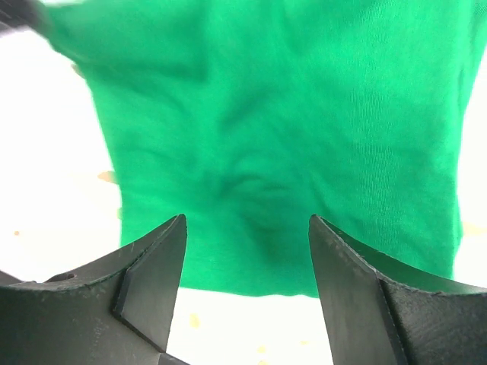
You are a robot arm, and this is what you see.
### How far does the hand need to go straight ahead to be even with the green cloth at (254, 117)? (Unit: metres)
0.057 m.

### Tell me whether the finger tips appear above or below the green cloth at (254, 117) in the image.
Below.

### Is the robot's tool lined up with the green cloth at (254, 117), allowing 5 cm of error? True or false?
True.

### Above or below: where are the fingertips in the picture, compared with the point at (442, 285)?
Above.

